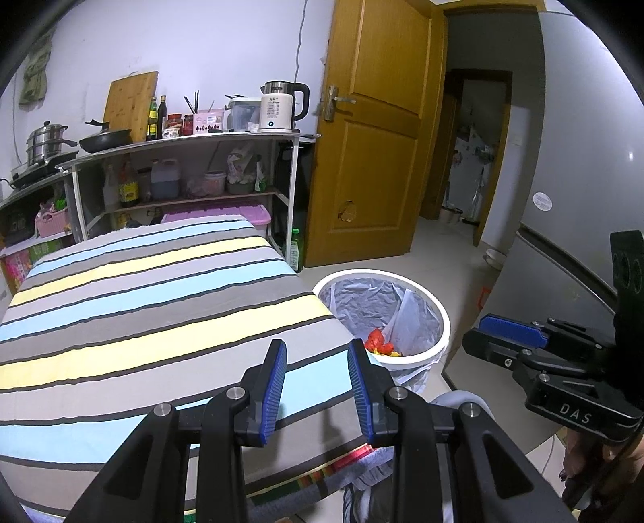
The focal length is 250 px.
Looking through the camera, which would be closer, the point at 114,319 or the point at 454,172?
the point at 114,319

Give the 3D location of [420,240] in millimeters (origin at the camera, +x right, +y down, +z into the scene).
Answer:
(911, -358, 2077)

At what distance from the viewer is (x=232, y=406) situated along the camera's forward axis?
69 millimetres

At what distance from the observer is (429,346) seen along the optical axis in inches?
15.61

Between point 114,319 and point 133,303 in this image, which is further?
point 133,303

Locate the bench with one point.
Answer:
[141,305]

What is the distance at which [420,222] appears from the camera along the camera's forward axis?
255.8 centimetres

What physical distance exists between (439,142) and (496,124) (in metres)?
1.144

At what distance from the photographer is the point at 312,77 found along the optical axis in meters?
1.124

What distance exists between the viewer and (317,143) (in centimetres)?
104.2

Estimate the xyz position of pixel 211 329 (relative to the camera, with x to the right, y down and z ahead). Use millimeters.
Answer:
(-124, 56, 261)

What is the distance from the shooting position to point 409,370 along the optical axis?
31.3 centimetres

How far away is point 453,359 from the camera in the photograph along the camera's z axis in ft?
2.653

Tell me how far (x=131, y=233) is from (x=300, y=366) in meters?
0.484

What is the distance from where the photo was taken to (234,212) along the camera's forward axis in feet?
3.785

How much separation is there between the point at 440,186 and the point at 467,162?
782mm

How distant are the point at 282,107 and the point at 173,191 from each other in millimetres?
694
